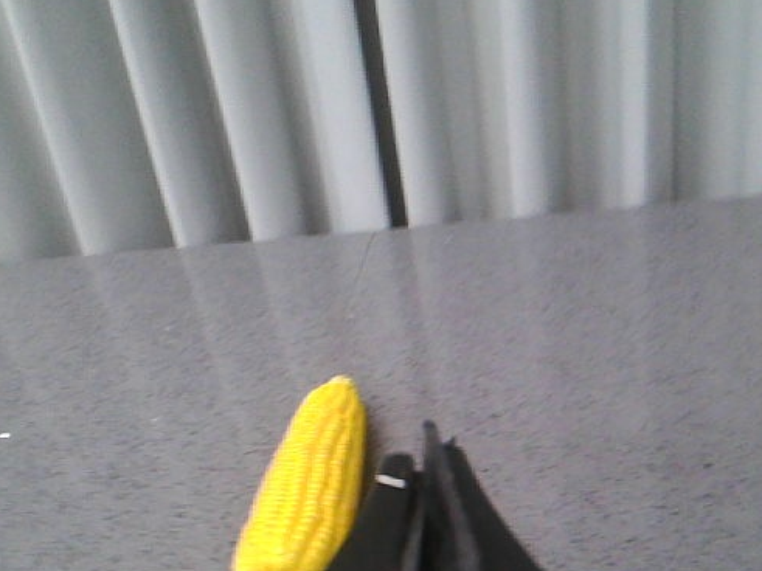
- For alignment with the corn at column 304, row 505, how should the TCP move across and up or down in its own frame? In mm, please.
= 54 to the left; 142 down
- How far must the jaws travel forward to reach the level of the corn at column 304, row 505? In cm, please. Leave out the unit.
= 20.0
